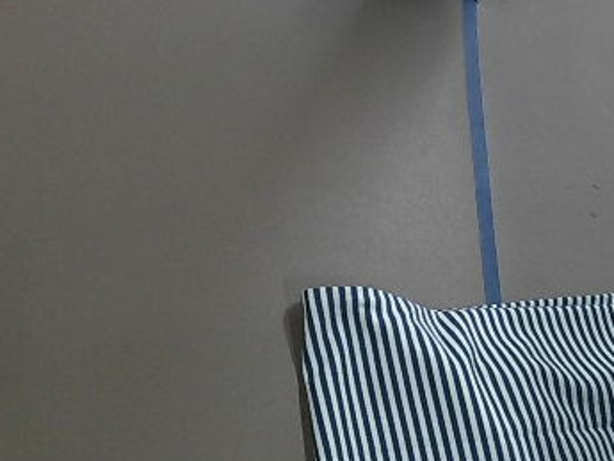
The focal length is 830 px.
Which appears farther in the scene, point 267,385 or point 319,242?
point 319,242

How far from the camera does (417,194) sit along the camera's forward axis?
1.581 feet

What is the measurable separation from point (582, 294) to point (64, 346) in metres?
0.29

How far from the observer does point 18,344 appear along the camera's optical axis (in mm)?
391

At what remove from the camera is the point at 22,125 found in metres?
0.44

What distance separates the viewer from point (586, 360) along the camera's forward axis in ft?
1.51

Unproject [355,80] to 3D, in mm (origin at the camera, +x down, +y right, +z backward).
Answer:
(-90, 29, -506)

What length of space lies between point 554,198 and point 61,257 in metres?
0.29

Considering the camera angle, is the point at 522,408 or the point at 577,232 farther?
the point at 577,232

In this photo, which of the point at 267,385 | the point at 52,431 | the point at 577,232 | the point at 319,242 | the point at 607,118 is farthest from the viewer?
the point at 607,118

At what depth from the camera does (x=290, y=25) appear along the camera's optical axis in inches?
20.10

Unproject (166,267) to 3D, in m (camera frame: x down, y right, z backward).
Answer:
(0.019, -0.072, -0.424)

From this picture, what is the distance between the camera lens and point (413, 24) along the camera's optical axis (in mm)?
536

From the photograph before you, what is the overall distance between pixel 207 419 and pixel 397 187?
17.5 cm

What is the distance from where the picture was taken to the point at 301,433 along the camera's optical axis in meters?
0.41

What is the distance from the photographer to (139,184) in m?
0.44

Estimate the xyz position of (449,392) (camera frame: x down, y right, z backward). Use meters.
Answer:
(0.084, 0.074, -0.425)

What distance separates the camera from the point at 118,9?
0.48m

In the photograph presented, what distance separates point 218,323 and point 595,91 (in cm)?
30.5

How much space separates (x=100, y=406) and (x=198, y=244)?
0.10m

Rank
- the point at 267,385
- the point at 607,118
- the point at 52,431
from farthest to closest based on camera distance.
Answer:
the point at 607,118, the point at 267,385, the point at 52,431

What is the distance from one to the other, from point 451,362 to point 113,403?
6.83 inches

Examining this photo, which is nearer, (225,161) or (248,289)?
(248,289)
